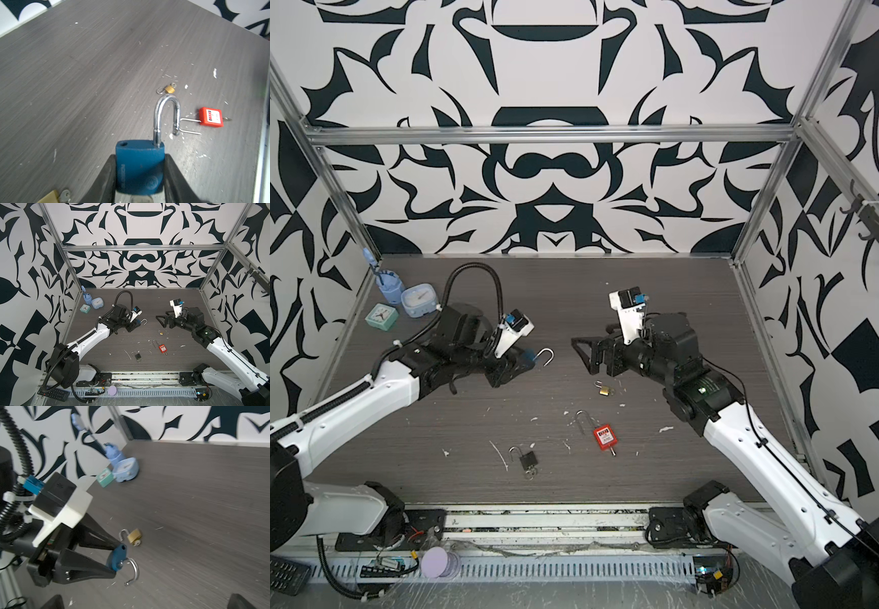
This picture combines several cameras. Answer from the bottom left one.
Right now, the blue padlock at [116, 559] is 6.1 inches from the gripper tips.
